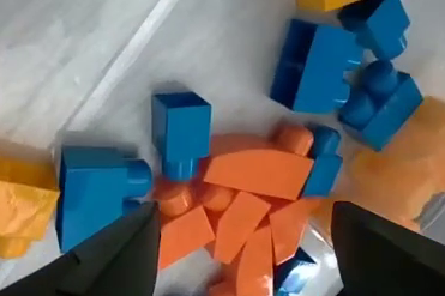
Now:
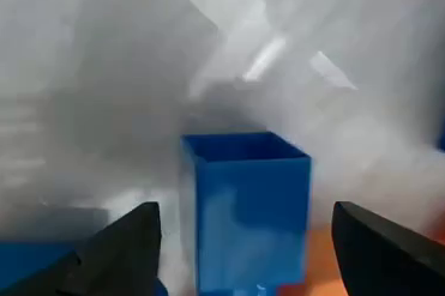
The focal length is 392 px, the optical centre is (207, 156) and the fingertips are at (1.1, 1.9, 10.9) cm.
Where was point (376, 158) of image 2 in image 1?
[242, 103]
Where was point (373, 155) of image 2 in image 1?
[241, 101]
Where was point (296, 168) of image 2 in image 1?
[205, 109]
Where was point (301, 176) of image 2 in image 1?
[207, 113]
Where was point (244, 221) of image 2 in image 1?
[184, 132]
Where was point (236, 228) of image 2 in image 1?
[180, 135]
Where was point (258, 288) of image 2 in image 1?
[190, 159]
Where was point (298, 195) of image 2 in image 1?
[206, 121]
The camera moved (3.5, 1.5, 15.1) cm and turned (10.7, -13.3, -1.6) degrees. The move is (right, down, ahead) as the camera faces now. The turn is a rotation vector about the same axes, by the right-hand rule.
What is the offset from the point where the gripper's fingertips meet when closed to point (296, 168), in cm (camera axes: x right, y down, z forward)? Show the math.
In image 1: (205, 109)
Lens distortion: small, but the point shifts too little to triangulate reliably
Depth: about 10.4 cm
Right of the camera = (x - centre x) * depth / focal length = (296 - 207) * 10.4 / 392 = 2.4 cm
Down from the camera = (y - centre y) * depth / focal length = (168 - 156) * 10.4 / 392 = 0.3 cm
Offset = (right, down, depth) - fingertips = (2.4, 0.3, 10.4) - (1.1, 1.9, 10.9) = (1.3, -1.6, -0.5) cm
Between the fingers? maybe
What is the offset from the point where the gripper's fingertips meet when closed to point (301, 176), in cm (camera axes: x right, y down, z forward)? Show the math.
In image 1: (207, 113)
Lens distortion: small, but the point shifts too little to triangulate reliably
Depth: about 10.5 cm
Right of the camera = (x - centre x) * depth / focal length = (301 - 207) * 10.5 / 392 = 2.5 cm
Down from the camera = (y - centre y) * depth / focal length = (176 - 156) * 10.5 / 392 = 0.5 cm
Offset = (right, down, depth) - fingertips = (2.5, 0.5, 10.5) - (1.1, 1.9, 10.9) = (1.4, -1.4, -0.4) cm
Between the fingers? maybe
